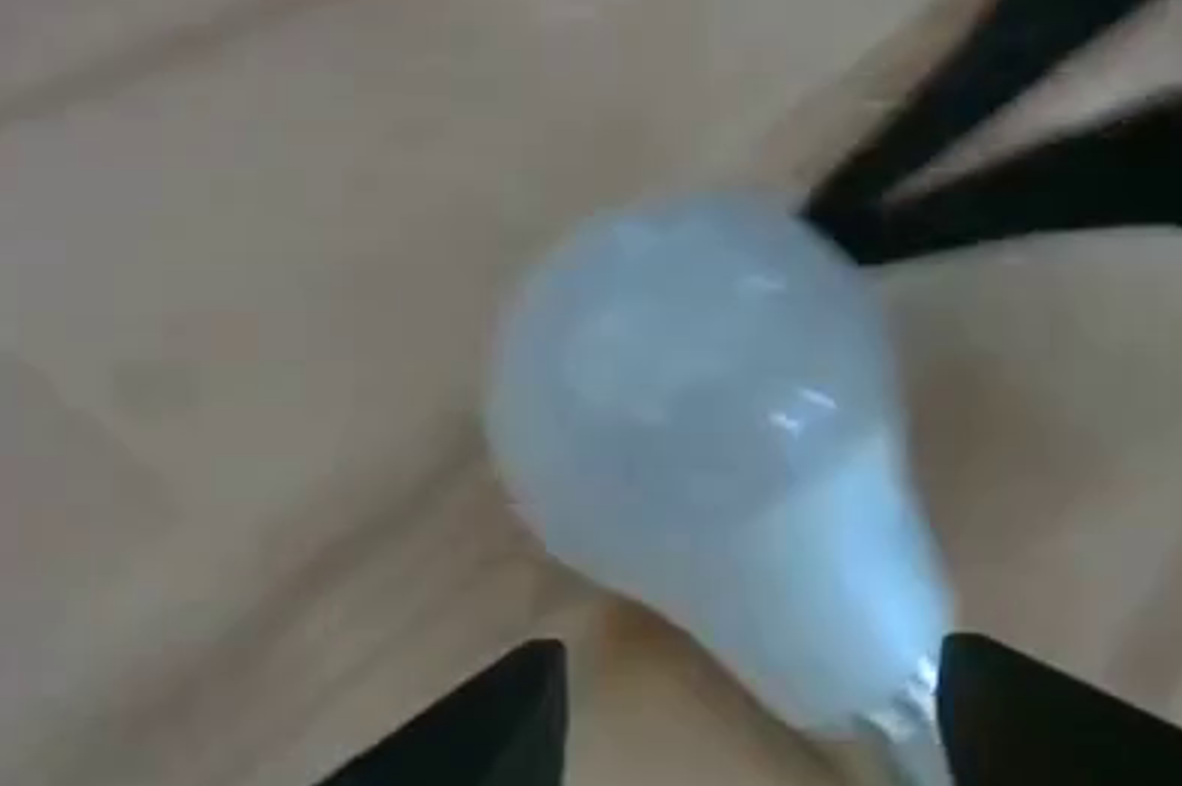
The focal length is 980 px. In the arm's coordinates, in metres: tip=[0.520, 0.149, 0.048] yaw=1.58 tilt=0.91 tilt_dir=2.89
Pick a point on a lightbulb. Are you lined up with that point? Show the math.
Lightbulb: pixel (694, 412)
Where the gripper would land if it went straight down: (657, 773)
Gap right in the image ≈ -0.009 m (as if seen from straight overhead; perspective puts the point's pixel right of the landing spot)
Gap up in the image ≈ 0.036 m
Image right, in the arm's axes = (cos(yaw), sin(yaw)) = (cos(1.58), sin(1.58)) = (-0.009, 1.000)
Image up, in the arm's axes = (-sin(yaw), cos(yaw)) = (-1.000, -0.009)
Move = gap right * image right + gap up * image up = -0.009 * (-0.009, 1.000) + 0.036 * (-1.000, -0.009) = (-0.036, -0.009) m
Goal = tip + move = (0.520, 0.149) + (-0.036, -0.009) = (0.484, 0.140) m
Distance to move = sqrt((-0.036)^2 + (-0.009)^2) = 0.037 m
Lined up (within 0.02 m)? 0.037 >= 0.02, so no
